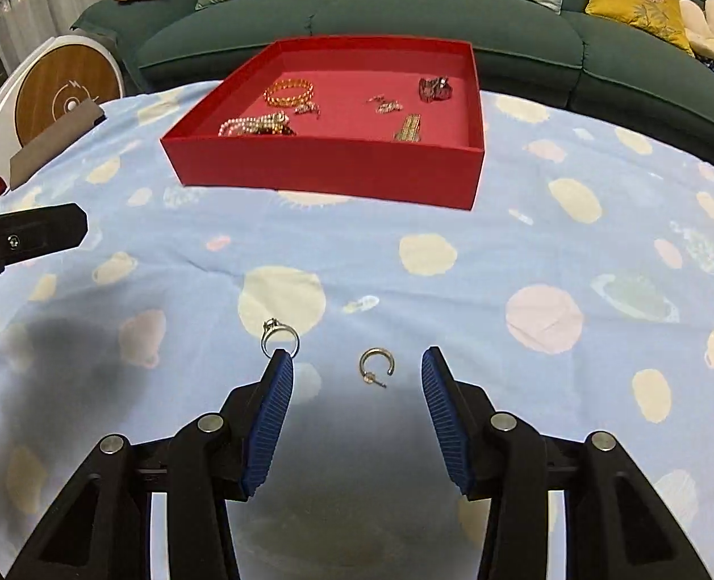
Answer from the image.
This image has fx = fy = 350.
Prompt: Estimate the camera's range to point (450,270). (in m) A rough figure will do. Answer in JSON.
Response: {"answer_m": 0.20}

Prompt: I'd like the distance from the camera to point (428,251). (in m) A rough figure will do. Answer in JSON.
Response: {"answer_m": 0.21}

Prompt: Depth comparison between point (252,245) and point (576,397): which is farther? Answer in JSON.
Response: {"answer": "point (252,245)"}

Prompt: Straight-line distance, point (263,320) to point (546,403)? (in m) A rough figure will do. Answer in JSON.
Response: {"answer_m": 0.15}

Prompt: how far is it point (506,387) to point (252,245)
(in m) A rough figure will do. Answer in JSON.
Response: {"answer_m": 0.17}

Prompt: How do point (546,403) and point (263,320) compare, which is closer to the camera? Answer in JSON.
Response: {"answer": "point (546,403)"}

Prompt: camera to point (506,387) distance pls
(in m) A rough figure will do. Answer in JSON.
Response: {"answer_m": 0.16}

